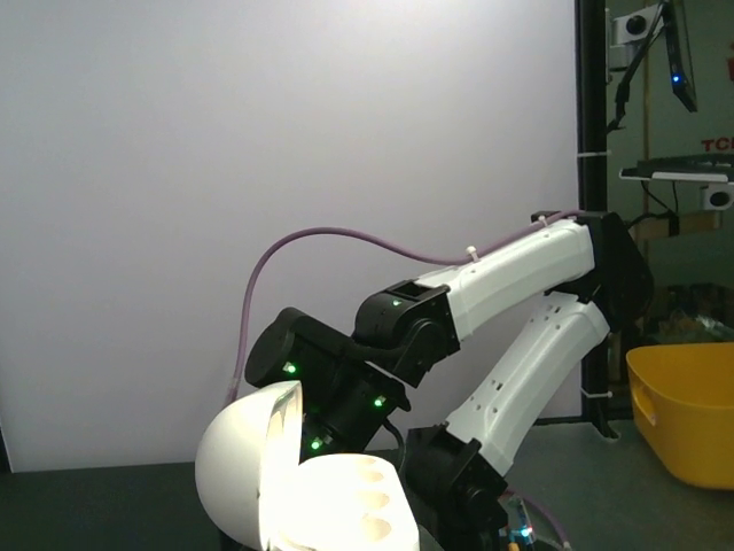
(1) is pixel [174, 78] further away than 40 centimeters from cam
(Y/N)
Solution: Y
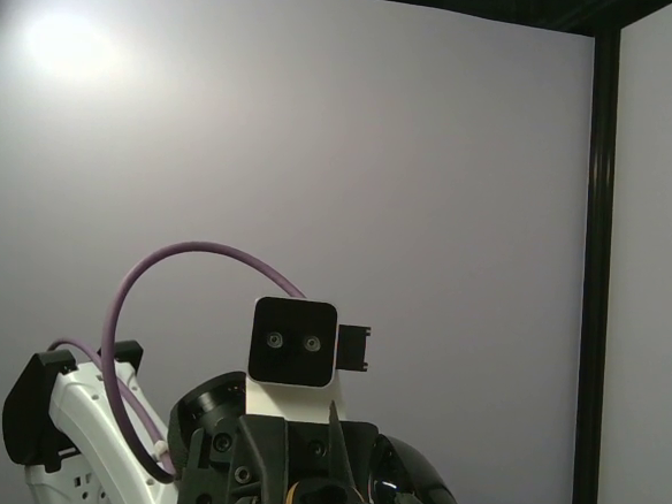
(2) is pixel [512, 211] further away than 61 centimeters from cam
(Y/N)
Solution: Y
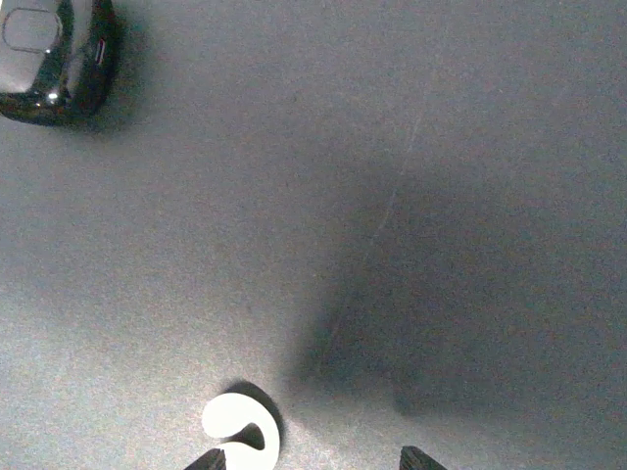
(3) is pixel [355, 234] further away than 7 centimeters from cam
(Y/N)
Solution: Y
